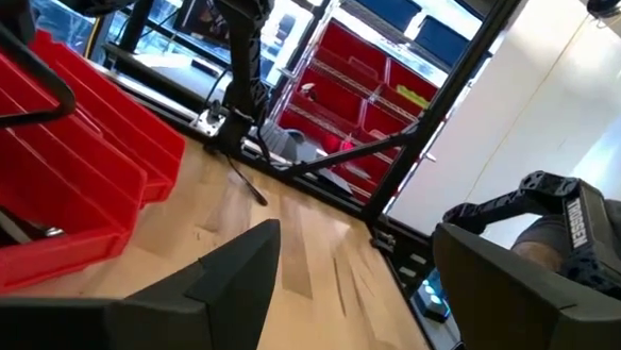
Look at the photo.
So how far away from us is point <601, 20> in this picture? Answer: About 2.54 m.
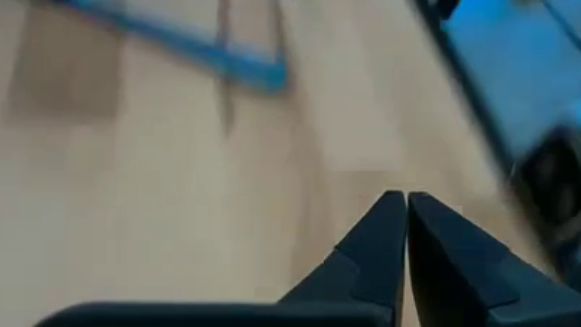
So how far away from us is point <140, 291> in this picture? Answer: About 0.18 m.
